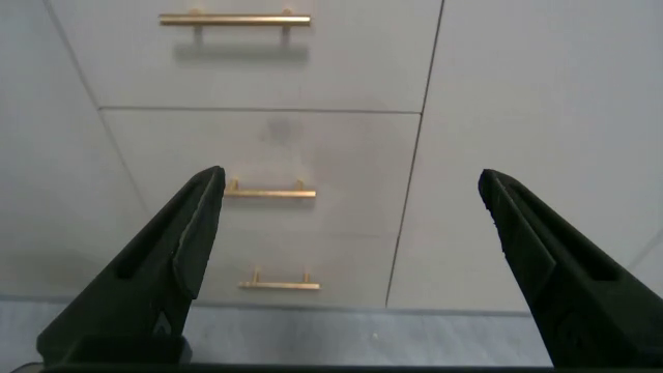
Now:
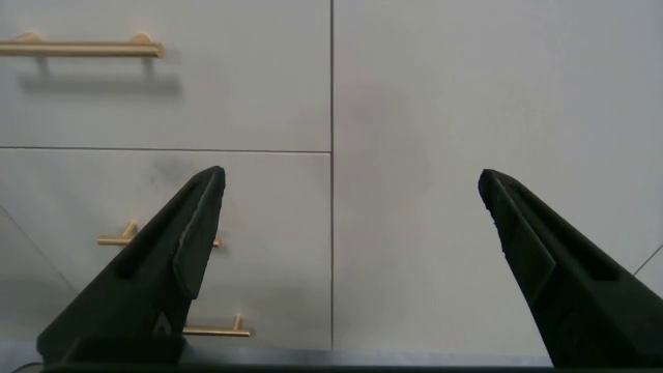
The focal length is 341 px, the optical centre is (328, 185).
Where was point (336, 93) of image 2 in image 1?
[430, 59]
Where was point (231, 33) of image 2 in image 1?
[357, 8]
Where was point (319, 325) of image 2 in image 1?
[374, 283]
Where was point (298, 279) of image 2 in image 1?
[366, 234]
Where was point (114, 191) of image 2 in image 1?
[227, 149]
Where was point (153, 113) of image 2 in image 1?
[278, 77]
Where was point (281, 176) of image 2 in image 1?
[371, 134]
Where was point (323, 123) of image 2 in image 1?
[415, 85]
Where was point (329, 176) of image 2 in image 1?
[412, 133]
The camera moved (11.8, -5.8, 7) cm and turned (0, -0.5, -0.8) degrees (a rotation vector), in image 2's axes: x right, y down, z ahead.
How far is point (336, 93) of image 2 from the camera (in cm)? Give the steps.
Same point in image 1: (430, 59)
Lens distortion: small
With the camera's turn undone = (430, 59) rotated by (0, 0.5, 0.8) degrees = (435, 60)
Parallax in x = 435 - 336 = 99 px
Pixels from centre = 435 - 328 = 107 px
Depth = (focal length * move right - pixels from centre * move ahead) / parallax = (341 * 11.8 - 107 * 7) / 99 = (4023.8 - 749) / 99 = 3274.8 / 99 = 33.1 cm
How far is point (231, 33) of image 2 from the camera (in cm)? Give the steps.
Same point in image 1: (357, 8)
Lens distortion: small
With the camera's turn undone = (357, 8) rotated by (0, 0.5, 0.8) degrees = (362, 8)
Parallax in x = 362 - 231 = 131 px
Pixels from centre = 362 - 328 = 34 px
Depth = (focal length * move right - pixels from centre * move ahead) / parallax = (341 * 11.8 - 34 * 7) / 131 = (4023.8 - 238) / 131 = 3785.8 / 131 = 28.9 cm
